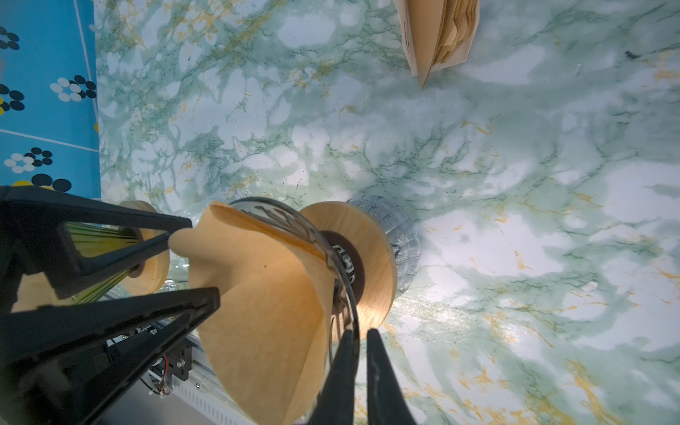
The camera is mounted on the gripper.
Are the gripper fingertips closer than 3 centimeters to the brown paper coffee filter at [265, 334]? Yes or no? No.
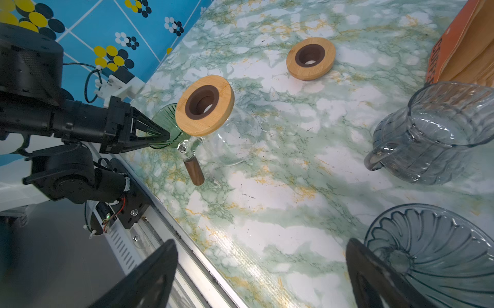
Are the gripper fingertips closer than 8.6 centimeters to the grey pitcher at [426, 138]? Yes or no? No.
